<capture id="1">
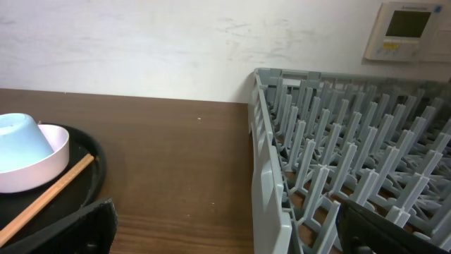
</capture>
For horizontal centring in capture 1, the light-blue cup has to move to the right.
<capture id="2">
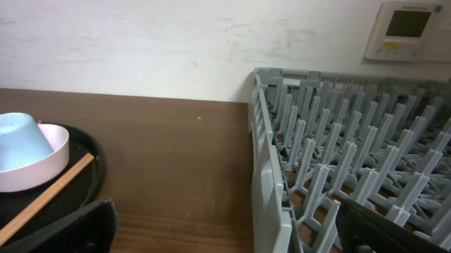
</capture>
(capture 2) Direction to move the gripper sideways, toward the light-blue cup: left.
